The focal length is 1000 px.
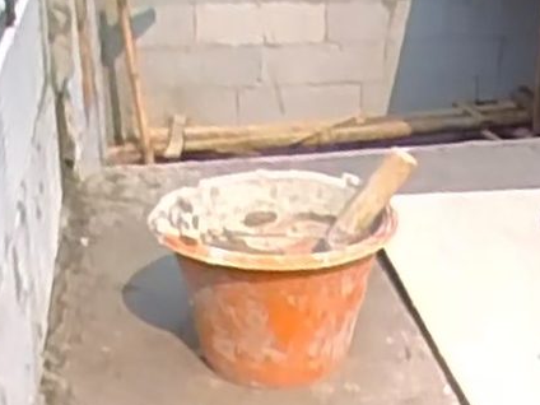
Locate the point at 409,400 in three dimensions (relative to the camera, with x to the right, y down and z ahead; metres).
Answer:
(0.150, 0.214, 1.071)

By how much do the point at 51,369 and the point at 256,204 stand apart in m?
0.299

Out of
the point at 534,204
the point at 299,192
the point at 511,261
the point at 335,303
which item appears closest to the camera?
the point at 335,303

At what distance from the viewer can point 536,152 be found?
6.222 ft

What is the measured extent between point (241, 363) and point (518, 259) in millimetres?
474

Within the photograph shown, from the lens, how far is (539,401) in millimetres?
1028

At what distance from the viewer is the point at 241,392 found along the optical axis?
1.088m

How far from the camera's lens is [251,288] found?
1.028 metres

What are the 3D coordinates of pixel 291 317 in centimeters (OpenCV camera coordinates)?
(2.2, 12.0, 104.8)

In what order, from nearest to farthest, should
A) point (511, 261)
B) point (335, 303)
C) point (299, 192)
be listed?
point (335, 303), point (299, 192), point (511, 261)

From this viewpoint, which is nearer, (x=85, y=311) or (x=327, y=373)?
(x=327, y=373)

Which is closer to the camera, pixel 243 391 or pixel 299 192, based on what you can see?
pixel 243 391

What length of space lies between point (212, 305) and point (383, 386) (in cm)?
20.9

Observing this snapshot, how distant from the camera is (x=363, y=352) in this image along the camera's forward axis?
115.2 centimetres

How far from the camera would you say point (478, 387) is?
108.2 centimetres

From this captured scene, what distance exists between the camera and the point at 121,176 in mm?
1804

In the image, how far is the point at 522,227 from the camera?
1436 mm

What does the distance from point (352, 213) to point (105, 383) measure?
325 millimetres

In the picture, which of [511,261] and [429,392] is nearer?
[429,392]

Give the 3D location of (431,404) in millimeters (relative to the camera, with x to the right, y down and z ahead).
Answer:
(171, 216, 1058)

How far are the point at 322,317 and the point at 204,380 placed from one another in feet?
0.495

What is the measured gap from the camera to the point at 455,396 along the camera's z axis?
105.7 centimetres
